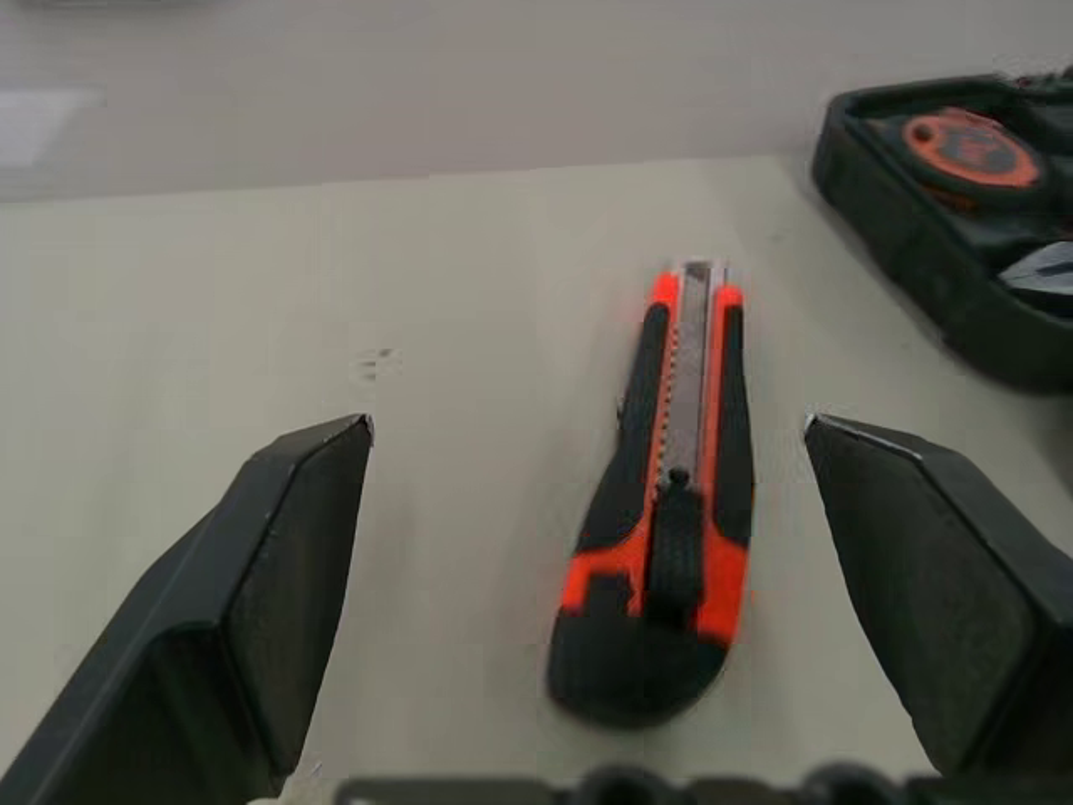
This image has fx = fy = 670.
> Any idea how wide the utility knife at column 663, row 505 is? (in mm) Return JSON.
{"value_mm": 36}
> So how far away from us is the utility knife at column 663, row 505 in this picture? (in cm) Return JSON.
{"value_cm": 15.2}
